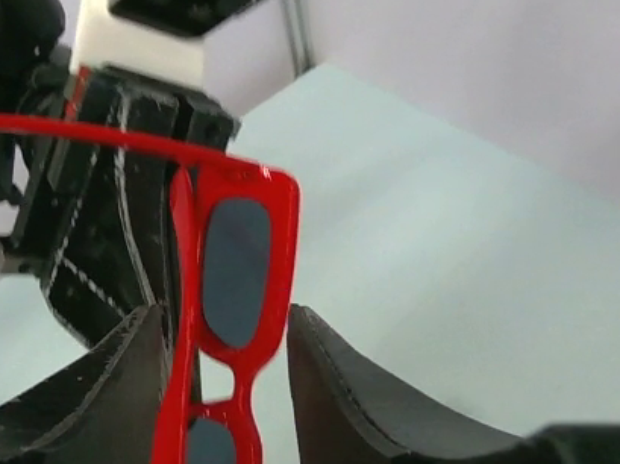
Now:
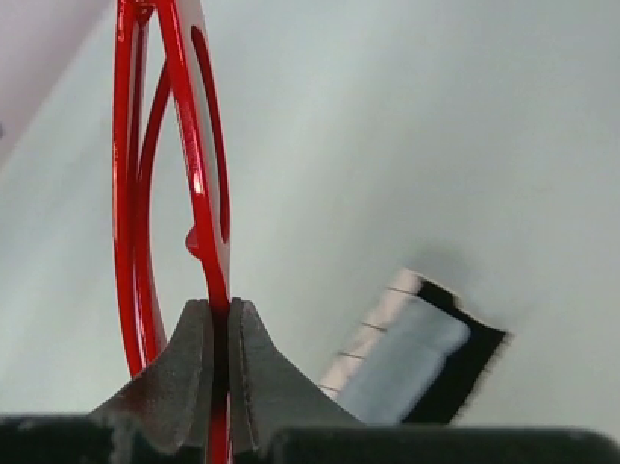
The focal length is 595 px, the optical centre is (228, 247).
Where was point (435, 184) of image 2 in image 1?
[474, 352]
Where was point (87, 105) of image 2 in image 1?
hidden
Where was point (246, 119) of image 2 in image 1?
[335, 241]
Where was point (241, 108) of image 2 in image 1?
[334, 231]
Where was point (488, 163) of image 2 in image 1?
[522, 352]
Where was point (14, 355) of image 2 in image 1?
[73, 356]
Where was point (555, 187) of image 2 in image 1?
[570, 392]
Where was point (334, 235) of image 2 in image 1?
[377, 362]
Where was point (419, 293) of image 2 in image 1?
hidden
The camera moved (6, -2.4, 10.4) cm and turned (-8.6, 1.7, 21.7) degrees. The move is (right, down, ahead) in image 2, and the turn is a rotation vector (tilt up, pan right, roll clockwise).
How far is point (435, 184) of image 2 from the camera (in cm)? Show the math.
In image 1: (474, 352)
Lens distortion: small
With the camera's turn undone = (474, 352) rotated by (8.6, -1.7, -21.7) degrees = (458, 170)
Shift in x = 458 - 435 = 23 px
Pixels from centre = 458 - 228 = 230 px
Depth = (focal length * move right - pixels from centre * move ahead) / shift = (595 * 6 - 230 * 10.4) / 23 = (3570 - 2392) / 23 = 1178 / 23 = 51.2 cm
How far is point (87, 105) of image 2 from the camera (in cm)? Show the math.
In image 1: hidden, so can't triangulate
Estimated depth ≈ 74.0 cm
